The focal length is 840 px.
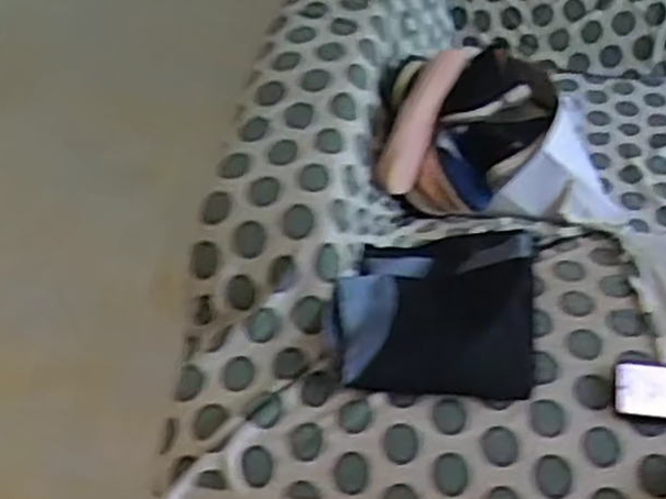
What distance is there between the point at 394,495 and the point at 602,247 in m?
0.452

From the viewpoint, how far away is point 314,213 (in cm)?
109.4

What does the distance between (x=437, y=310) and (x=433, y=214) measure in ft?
0.662

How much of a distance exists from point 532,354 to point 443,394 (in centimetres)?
12.2

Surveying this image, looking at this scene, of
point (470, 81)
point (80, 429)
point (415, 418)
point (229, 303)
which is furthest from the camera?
point (80, 429)

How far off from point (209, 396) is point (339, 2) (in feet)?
2.034

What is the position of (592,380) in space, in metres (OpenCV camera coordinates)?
(0.304, 0.154, 0.972)

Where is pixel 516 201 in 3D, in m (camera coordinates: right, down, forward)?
(0.274, -0.072, 1.243)

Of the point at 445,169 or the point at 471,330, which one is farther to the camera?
the point at 445,169

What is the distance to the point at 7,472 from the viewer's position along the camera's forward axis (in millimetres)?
1799

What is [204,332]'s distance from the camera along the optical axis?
1.110 metres

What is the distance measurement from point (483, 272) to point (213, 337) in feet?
1.189

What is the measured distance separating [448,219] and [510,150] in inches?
5.28

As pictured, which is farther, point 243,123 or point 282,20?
point 282,20

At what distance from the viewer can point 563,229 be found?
1.190 m

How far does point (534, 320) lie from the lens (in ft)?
3.447

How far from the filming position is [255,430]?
1.016m

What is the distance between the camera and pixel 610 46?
5.092 feet

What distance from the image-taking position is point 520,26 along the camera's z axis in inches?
61.49

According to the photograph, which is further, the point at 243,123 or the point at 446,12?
the point at 446,12

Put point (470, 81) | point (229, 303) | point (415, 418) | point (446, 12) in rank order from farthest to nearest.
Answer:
point (446, 12)
point (470, 81)
point (229, 303)
point (415, 418)

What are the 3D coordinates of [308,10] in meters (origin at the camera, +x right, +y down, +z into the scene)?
(-0.037, -0.365, 1.282)

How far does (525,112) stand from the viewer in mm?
1225
